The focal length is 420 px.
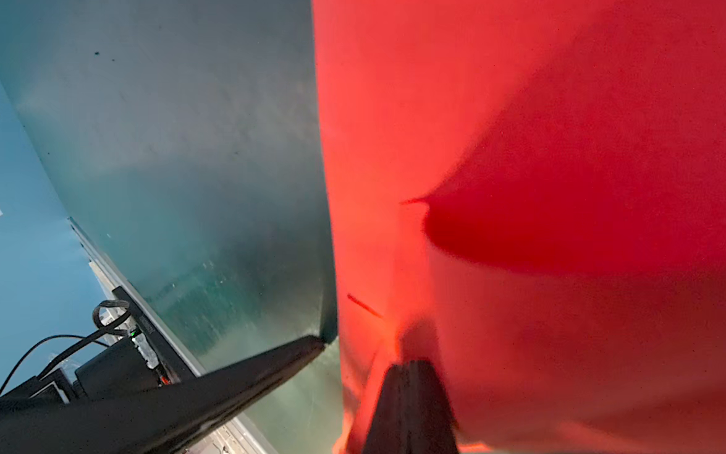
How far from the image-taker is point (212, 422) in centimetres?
13.4

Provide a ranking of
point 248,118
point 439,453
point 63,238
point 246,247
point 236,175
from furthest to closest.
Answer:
point 63,238, point 246,247, point 236,175, point 248,118, point 439,453

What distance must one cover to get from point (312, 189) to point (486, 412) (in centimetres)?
5.7

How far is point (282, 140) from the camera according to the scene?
97 millimetres

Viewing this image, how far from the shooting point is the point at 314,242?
0.364ft

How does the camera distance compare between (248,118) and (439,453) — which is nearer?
(439,453)

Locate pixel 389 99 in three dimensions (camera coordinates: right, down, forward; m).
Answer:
(0.004, -0.019, 0.063)

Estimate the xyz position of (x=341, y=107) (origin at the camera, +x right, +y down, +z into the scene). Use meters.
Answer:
(-0.004, -0.020, 0.073)

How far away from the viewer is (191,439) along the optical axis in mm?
141

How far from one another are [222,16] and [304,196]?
0.138 feet

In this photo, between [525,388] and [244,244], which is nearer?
[525,388]

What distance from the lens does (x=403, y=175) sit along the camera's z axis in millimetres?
70

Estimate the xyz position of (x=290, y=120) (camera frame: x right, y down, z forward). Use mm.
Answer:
(-16, -22, 90)

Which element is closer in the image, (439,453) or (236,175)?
(439,453)

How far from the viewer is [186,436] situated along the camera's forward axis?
0.13 metres

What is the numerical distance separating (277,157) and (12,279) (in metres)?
0.72

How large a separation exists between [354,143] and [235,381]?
3.15 inches

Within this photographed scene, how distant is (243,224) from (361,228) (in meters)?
0.07

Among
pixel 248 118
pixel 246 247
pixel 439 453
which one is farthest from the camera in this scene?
pixel 246 247

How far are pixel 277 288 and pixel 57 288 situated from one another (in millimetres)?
698

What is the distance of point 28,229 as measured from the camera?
637 millimetres

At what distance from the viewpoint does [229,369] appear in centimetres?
12.7

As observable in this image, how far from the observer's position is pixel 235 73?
9.6 centimetres
